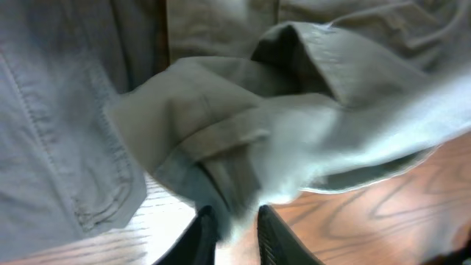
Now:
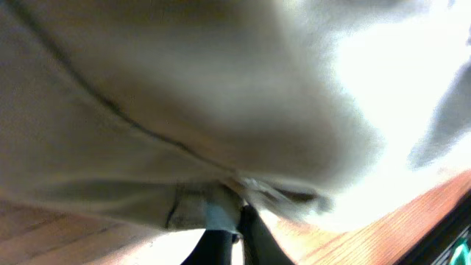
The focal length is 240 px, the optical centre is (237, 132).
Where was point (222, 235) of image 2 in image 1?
on the gripper
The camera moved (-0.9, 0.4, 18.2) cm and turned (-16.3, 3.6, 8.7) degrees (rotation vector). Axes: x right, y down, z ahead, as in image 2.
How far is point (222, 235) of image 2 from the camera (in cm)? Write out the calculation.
Match in image 1: it moves with the camera, so can't triangulate
Estimated depth ~ 6.9 cm
